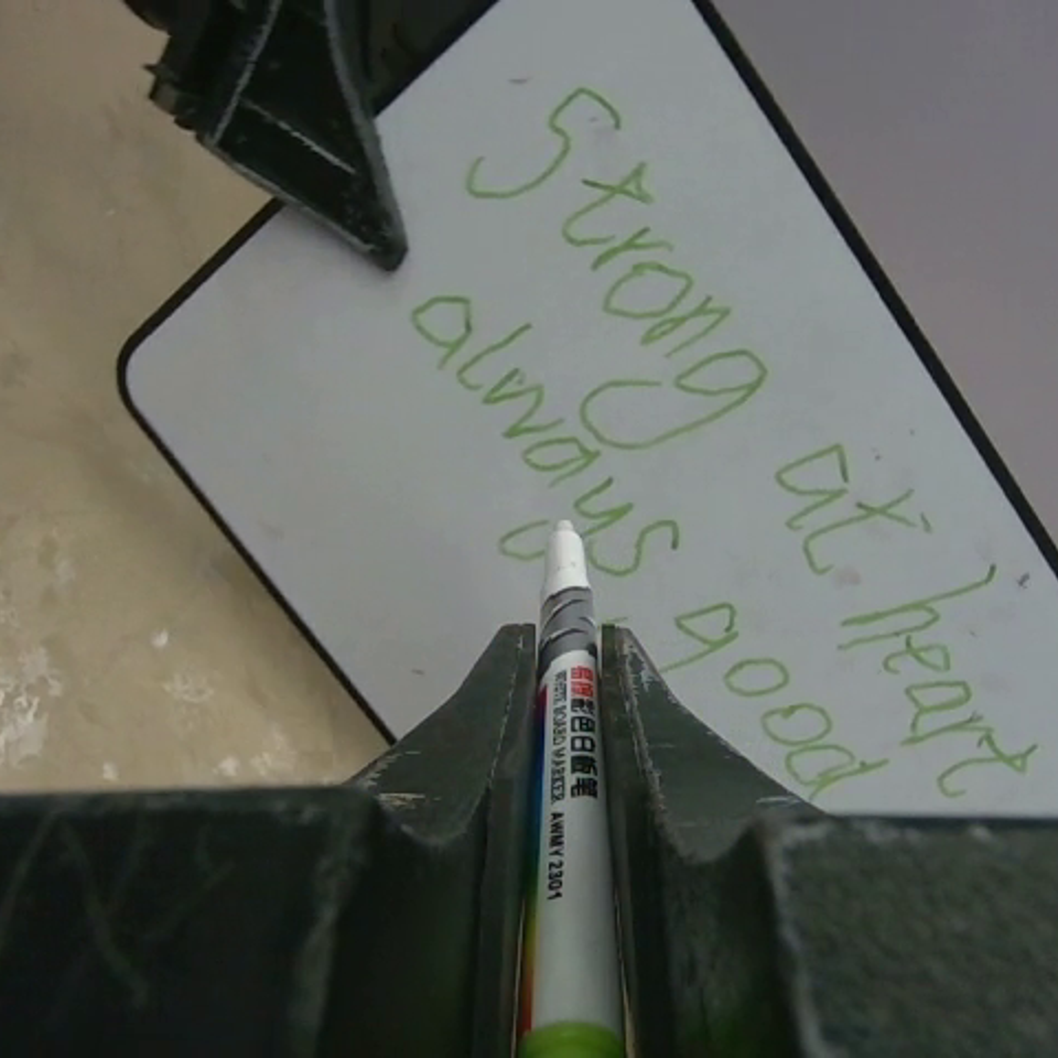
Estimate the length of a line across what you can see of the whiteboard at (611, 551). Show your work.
True size ≈ 28.9 cm
Edge pixels: (370, 711), (924, 346)
Apparent size = √((924 − 370)² + (711 − 346)²) = 663 px
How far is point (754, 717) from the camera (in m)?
0.380
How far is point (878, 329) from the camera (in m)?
0.328
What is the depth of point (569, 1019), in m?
0.081
